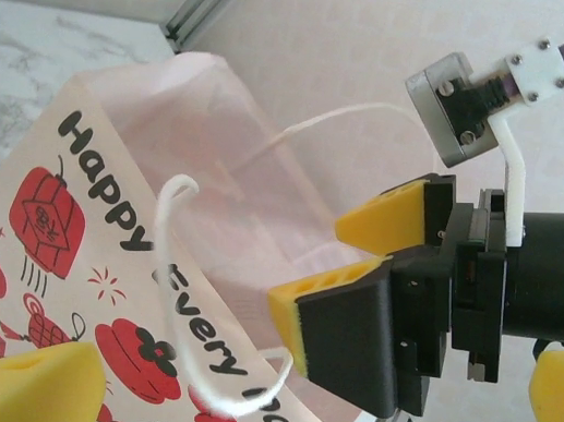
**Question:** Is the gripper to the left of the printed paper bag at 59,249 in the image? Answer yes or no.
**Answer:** No.

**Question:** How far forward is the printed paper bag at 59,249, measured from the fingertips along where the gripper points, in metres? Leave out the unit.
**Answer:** 0.112

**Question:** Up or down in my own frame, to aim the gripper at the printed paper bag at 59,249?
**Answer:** down

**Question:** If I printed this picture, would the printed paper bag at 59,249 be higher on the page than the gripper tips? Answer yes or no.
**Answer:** Yes.

